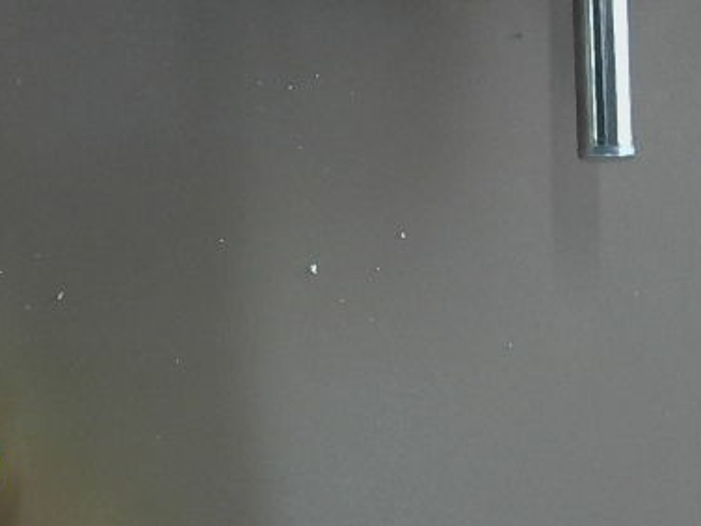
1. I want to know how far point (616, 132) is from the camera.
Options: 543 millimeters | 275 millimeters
275 millimeters
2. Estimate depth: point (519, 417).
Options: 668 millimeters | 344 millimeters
344 millimeters
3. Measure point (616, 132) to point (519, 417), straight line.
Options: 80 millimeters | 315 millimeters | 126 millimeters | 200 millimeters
126 millimeters
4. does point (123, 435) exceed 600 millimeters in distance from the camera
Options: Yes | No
No
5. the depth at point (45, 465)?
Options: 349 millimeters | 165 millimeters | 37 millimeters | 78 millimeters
349 millimeters
